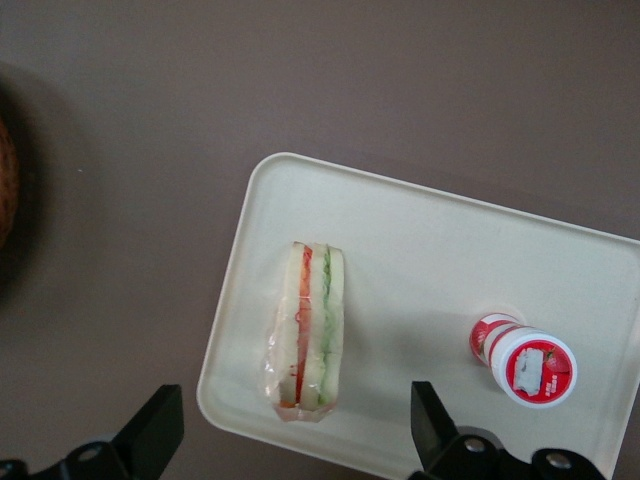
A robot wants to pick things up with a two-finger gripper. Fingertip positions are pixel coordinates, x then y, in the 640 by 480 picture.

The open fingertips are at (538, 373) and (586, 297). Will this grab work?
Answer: No

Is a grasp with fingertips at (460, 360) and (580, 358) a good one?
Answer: Yes

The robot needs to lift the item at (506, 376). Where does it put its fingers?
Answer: [[492, 398], [549, 319]]

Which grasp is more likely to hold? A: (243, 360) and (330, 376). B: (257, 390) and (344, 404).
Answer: B

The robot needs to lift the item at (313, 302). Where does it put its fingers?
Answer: [[247, 358], [360, 355]]

